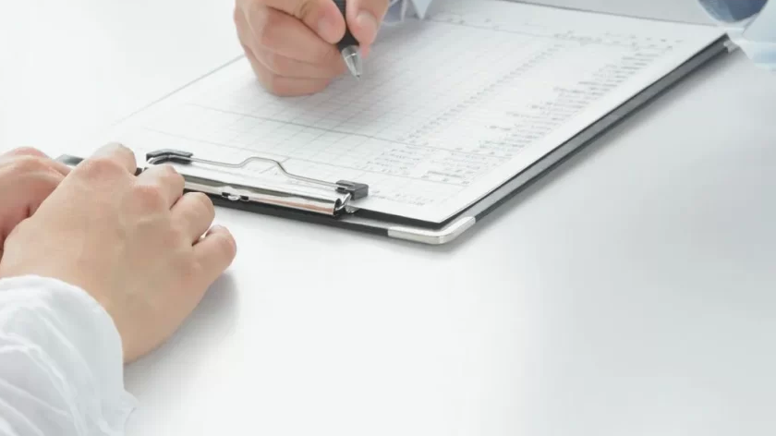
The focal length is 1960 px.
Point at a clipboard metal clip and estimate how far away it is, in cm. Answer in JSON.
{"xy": [264, 187], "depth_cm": 99.8}
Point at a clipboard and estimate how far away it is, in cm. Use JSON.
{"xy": [349, 195], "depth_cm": 97.7}
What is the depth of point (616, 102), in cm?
106.1
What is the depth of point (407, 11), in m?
1.235
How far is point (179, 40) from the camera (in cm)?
122.0
